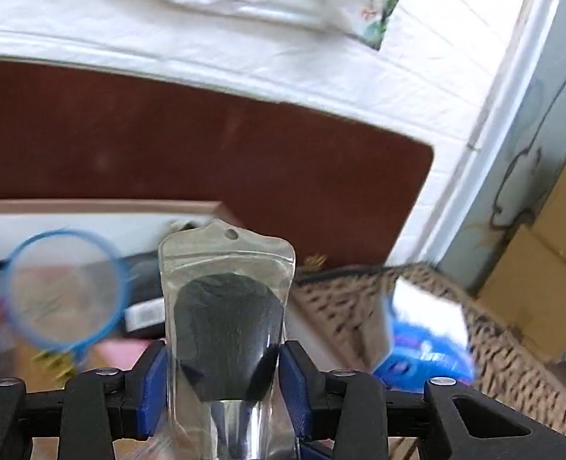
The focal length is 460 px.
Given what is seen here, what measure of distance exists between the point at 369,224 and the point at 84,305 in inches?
19.39

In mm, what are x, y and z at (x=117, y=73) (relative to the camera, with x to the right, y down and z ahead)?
(-138, -136, 359)

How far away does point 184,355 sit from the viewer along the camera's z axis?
0.452 feet

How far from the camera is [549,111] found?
3.649 feet

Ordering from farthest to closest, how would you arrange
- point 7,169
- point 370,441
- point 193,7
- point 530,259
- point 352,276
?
point 530,259, point 352,276, point 193,7, point 7,169, point 370,441

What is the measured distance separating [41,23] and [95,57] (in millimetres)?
62

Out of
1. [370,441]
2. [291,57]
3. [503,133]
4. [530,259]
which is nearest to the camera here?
[370,441]

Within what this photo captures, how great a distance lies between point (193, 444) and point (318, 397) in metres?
0.057

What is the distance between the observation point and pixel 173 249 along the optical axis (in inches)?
6.17

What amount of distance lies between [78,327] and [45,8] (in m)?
0.260

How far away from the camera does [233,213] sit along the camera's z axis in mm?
531

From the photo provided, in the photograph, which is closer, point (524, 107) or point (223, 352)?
point (223, 352)

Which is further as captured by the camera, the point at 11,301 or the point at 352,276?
the point at 352,276

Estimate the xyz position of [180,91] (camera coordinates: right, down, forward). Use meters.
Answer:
(-0.093, -0.129, 0.405)

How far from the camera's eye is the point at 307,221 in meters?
0.624

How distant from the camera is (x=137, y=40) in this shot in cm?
37.8

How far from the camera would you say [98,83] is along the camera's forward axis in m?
0.352

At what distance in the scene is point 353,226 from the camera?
2.291 feet

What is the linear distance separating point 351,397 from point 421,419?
1.9cm

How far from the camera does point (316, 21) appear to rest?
0.461 meters

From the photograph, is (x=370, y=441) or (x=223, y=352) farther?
(x=223, y=352)

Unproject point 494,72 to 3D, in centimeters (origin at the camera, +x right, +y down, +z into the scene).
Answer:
(43.9, -31.8, 83.1)

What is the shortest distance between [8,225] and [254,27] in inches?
12.35
